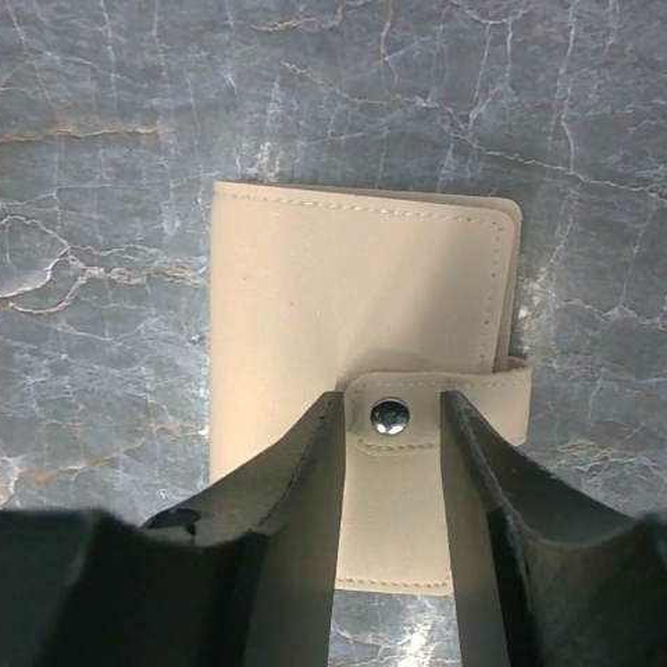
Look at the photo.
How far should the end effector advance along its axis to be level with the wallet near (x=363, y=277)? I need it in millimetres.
roughly 28mm
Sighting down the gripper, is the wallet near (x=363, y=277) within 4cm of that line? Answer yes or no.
yes
